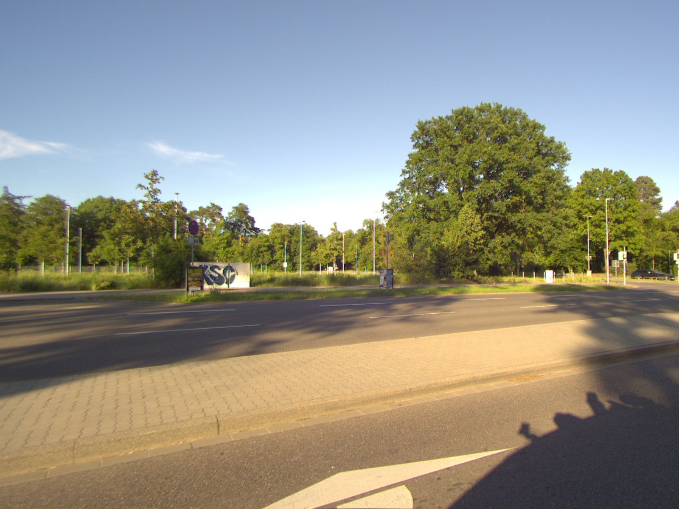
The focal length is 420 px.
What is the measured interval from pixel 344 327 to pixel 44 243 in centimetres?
3814

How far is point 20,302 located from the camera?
1442 cm

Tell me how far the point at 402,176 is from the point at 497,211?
12022 millimetres

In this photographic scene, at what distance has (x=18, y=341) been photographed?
301 inches

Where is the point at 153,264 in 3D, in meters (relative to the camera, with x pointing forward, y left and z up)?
(23.81, 10.20, -0.50)

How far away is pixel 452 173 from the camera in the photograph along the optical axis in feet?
144

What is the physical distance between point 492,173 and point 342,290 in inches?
1541

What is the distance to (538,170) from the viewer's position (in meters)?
42.1

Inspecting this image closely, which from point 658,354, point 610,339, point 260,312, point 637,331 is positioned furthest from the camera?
point 260,312

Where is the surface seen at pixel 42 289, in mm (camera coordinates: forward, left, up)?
(19139, 12870, -1493)

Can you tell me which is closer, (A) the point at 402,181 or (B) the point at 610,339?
(B) the point at 610,339

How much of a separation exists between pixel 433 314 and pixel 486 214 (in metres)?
39.2

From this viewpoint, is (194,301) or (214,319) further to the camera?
(194,301)

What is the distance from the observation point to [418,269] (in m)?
31.8

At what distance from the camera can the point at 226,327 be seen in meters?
9.06

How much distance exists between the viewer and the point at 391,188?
51.7 m

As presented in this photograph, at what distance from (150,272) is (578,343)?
838 inches

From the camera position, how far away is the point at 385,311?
11899mm

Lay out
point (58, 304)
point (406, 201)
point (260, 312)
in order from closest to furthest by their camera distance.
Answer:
point (260, 312)
point (58, 304)
point (406, 201)

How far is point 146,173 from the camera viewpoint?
24.0m

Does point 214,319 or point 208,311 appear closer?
point 214,319

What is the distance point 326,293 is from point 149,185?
12771mm

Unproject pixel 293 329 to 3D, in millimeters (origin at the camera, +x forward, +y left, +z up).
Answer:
(8892, 944, -1515)
